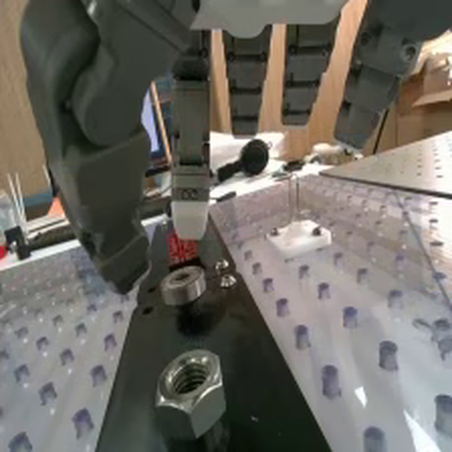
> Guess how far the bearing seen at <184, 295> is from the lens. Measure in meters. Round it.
0.14
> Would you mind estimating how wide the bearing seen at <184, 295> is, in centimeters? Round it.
2
